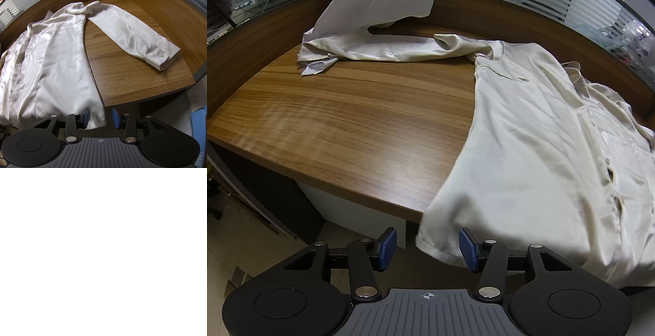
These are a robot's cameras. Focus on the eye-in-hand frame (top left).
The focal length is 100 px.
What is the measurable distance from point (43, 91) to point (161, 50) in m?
0.27

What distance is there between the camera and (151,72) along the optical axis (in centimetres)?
18.0

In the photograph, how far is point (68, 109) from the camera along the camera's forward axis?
17.5 centimetres

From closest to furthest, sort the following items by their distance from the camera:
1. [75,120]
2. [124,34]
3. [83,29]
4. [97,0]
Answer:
[75,120] → [124,34] → [83,29] → [97,0]

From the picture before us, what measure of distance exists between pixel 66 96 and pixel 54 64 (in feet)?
0.34

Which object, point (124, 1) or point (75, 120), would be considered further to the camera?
point (124, 1)

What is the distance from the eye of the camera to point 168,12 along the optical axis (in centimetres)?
17.1

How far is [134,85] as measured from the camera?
176mm

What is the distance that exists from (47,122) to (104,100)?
112mm

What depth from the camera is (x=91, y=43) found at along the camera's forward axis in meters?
0.25

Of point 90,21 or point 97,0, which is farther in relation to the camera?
point 97,0

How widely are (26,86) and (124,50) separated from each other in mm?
280

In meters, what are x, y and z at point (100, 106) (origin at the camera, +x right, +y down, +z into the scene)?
(-0.005, 0.037, 0.167)

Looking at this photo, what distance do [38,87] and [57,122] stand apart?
0.597 feet

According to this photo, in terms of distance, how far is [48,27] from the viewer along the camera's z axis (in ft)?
1.18

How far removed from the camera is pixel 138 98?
0.16 metres

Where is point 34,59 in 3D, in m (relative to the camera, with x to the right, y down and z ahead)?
(-0.230, -0.083, 0.276)

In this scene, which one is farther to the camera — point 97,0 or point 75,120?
point 97,0

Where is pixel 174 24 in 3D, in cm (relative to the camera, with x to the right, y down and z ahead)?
(17.4, -14.6, 16.9)

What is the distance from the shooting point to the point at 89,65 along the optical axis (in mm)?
216

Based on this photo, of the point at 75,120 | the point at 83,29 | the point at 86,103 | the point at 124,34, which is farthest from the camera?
the point at 83,29

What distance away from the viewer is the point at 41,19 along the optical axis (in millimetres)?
484

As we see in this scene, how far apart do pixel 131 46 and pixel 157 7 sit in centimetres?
18.1
